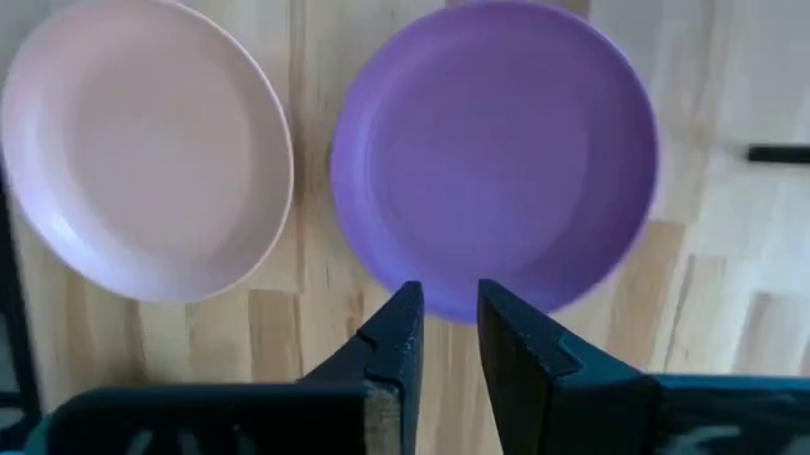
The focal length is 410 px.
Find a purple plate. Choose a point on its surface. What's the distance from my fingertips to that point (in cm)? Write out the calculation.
Where the fingertips would meet: at (451, 298), depth ≈ 10.9 cm
Purple plate: at (496, 152), depth ≈ 26.6 cm
Forward = object depth − fingertip depth = 26.6 − 10.9 = 15.7 cm
Right of the fingertips ≈ 4.5 cm
Down from the fingertips ≈ -6.8 cm
Total distance = √(forward² + right² + down²) = √(15.7² + 4.5² + (-6.8)²) = 17.7 cm
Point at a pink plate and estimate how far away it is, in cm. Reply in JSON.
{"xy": [147, 152], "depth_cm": 28.4}
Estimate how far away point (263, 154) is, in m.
0.28
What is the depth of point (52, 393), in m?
0.34
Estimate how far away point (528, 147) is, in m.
0.26
